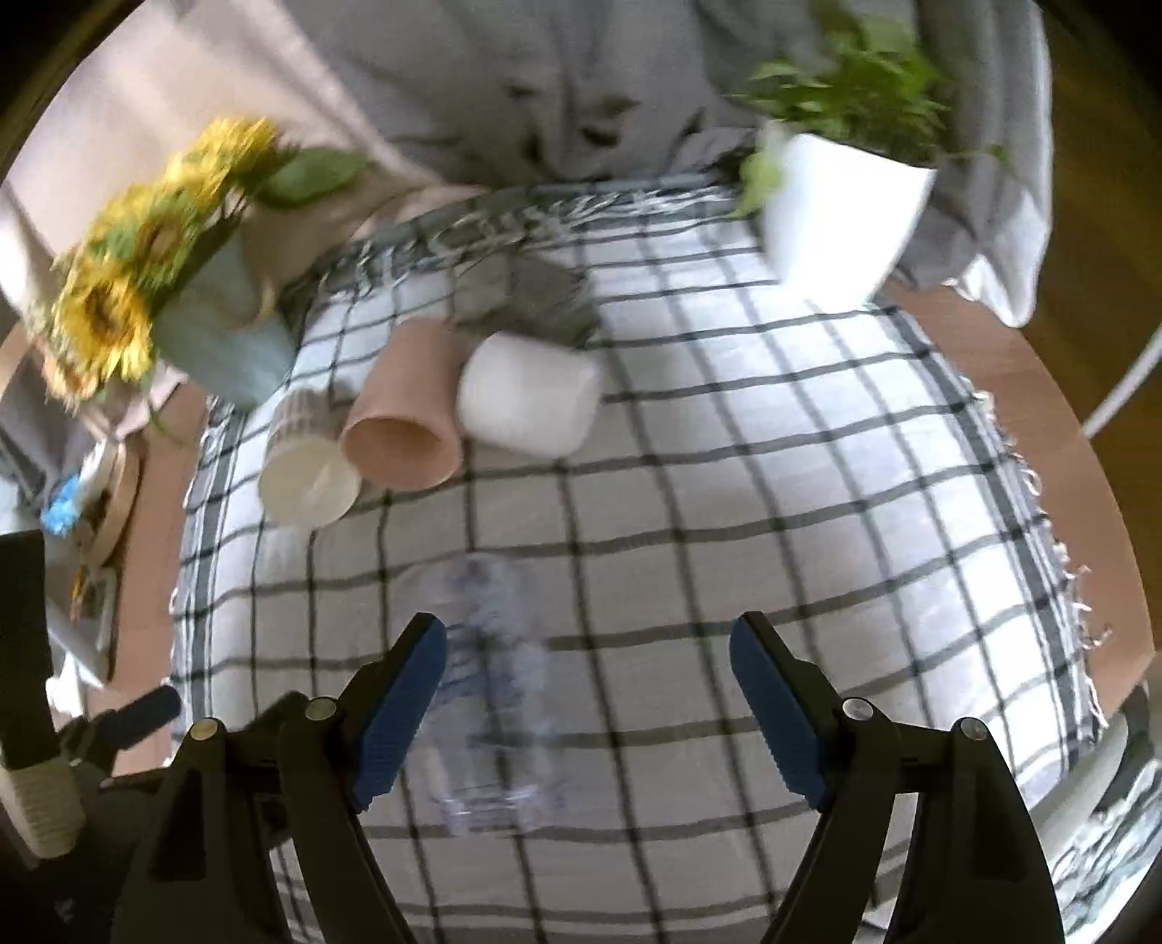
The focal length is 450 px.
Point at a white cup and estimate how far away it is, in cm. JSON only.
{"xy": [530, 398], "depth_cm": 23.8}
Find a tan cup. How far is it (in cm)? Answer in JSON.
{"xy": [401, 434], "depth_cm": 27.9}
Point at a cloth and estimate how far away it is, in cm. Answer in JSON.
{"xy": [776, 457], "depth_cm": 26.3}
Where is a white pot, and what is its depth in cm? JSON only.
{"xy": [844, 208], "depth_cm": 22.6}
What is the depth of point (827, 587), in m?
0.22
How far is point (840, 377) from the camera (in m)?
0.28
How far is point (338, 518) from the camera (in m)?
0.28
